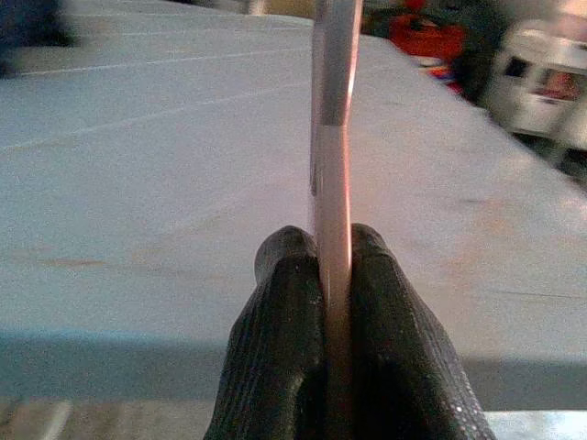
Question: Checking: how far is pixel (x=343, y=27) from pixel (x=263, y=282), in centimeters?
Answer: approx. 6 centimeters

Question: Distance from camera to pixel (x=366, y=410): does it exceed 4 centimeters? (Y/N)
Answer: Y

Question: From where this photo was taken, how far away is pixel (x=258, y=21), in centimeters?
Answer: approx. 94 centimeters

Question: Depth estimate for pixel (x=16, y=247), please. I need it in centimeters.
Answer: approx. 16 centimeters

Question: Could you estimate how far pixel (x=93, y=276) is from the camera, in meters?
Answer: approx. 0.16 meters

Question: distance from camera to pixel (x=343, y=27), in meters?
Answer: approx. 0.08 meters

